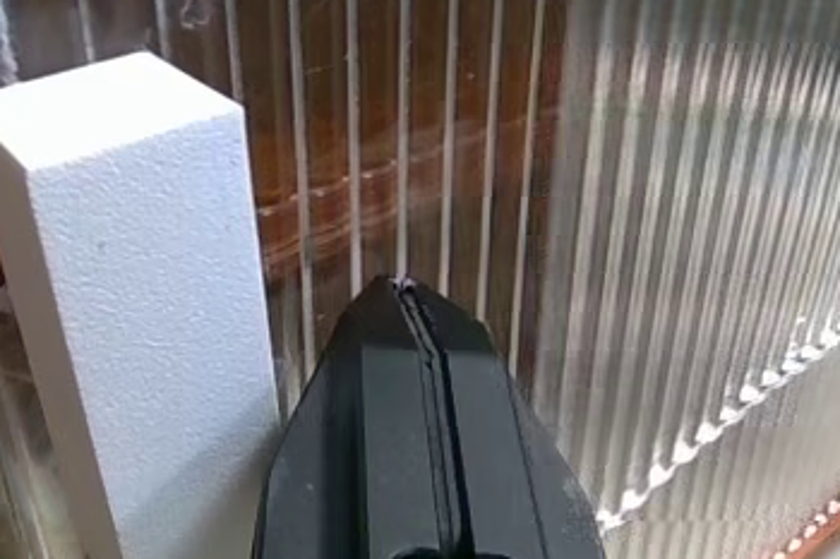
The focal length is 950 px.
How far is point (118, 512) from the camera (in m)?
0.09
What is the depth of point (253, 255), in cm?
8.4
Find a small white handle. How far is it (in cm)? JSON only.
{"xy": [135, 308], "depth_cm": 8.1}
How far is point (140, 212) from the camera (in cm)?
8.0
